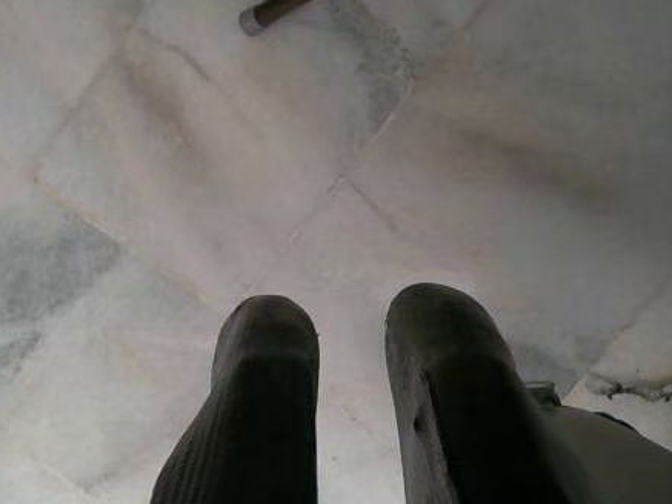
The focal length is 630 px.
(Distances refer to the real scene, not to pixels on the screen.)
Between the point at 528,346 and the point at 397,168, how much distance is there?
0.755ft

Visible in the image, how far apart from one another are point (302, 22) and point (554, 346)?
434 millimetres

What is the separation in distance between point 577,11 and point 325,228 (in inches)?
13.44

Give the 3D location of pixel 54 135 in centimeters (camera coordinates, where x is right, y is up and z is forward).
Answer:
(-31.2, 12.8, 69.0)

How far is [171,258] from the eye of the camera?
0.676 metres

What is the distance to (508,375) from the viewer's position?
3.04 inches

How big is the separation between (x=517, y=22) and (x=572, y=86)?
89 mm

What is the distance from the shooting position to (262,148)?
67.8 centimetres

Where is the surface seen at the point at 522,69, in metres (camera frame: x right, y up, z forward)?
(0.192, 0.188, 0.671)

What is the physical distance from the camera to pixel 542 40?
0.671m

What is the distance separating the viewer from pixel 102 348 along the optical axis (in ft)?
2.218

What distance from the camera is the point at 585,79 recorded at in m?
0.665

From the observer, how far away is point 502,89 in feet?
2.204

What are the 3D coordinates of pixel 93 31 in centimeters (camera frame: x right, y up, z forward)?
(-27.2, 24.6, 70.3)

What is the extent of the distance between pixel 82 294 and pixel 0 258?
0.341ft

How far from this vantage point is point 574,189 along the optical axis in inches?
25.83

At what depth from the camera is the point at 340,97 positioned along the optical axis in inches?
27.04

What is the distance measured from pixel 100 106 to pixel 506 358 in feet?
2.274
